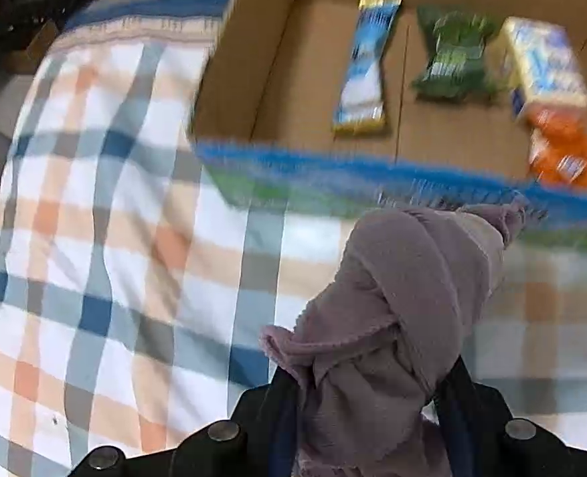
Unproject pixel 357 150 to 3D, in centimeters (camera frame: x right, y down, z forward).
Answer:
(5.0, -7.0, 31.9)

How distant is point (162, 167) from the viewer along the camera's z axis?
33.2 centimetres

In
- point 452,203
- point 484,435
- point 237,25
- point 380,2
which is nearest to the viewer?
point 484,435

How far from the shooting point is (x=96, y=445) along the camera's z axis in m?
0.260

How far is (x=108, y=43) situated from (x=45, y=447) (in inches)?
15.69

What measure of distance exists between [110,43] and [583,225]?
478 millimetres

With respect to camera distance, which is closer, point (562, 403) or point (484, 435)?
point (484, 435)

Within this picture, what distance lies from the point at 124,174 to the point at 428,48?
290 millimetres

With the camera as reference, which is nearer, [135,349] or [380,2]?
[135,349]

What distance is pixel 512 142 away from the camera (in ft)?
1.025

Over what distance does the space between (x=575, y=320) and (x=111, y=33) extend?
54.0 cm

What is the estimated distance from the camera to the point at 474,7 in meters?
0.333

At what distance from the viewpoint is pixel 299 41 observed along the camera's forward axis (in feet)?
1.175

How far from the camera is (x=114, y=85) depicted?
1.191 ft

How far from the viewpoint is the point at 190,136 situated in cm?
21.7

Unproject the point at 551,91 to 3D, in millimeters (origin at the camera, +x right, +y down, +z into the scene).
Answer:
(205, -123, 270)

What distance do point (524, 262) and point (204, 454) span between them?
0.289 m

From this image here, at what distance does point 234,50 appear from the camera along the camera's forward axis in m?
0.261

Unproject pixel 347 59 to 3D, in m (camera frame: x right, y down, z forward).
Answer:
(0.045, -0.163, 0.348)

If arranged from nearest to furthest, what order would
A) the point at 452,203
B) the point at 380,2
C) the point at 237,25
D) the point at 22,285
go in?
the point at 452,203 < the point at 237,25 < the point at 22,285 < the point at 380,2

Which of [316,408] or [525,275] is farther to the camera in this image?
[525,275]

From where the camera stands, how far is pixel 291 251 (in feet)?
0.998

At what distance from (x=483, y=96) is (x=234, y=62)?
22.0 centimetres
